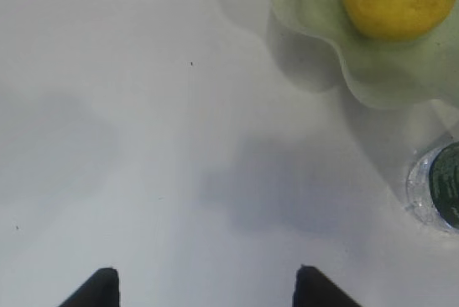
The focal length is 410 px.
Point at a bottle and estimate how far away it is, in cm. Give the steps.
Location: (436, 187)
Endpoints: (436, 148), (436, 228)
Size in the image = 228 - 148 = 80 px
Real size: about 4.9 cm
Depth = focal length * real size / size in the image = 410 * 4.9 / 80 = 25.1 cm
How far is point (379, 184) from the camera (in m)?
0.27
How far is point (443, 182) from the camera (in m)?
0.23
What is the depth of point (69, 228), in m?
0.25
